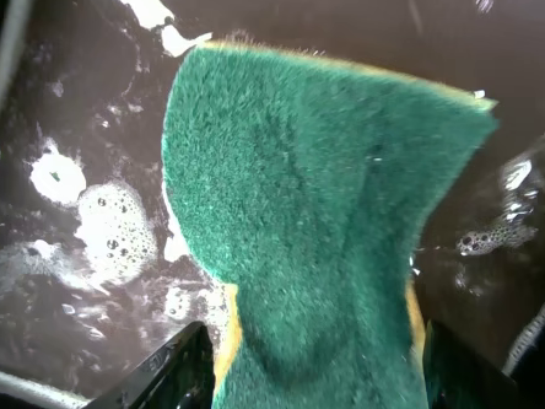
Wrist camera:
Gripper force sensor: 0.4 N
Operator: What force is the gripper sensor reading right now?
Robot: The gripper force sensor reads 0.4 N.
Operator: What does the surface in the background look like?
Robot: It is a dark brown, shiny, wet surface with patches of white suds on it.
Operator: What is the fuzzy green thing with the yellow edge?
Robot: A scrubbing sponge
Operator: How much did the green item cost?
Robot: I can't tell its price from the photo.
Operator: Estimate how far from the lens the sponge at (318, 189) is. Measure in millimetres. Format: JSON
Robot: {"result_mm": 98}
Operator: What's the length of the vector from point (258, 204) to the sponge at (318, 189)? Measure in millimetres. Format: JSON
Robot: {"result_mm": 16}
